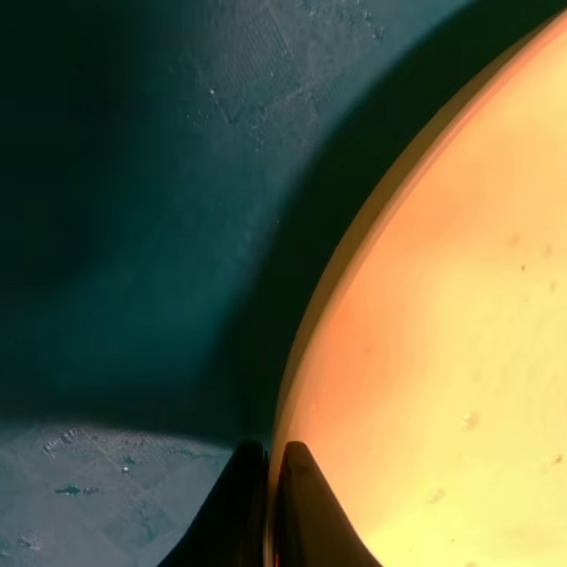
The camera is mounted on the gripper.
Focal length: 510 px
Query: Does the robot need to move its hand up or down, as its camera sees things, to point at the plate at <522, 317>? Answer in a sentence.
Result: Go up to aim at the plate at <522, 317>.
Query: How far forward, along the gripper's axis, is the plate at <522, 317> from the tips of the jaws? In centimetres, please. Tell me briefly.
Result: 2.2 centimeters along the approach axis.
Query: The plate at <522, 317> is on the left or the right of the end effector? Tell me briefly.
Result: From what I can see, right.
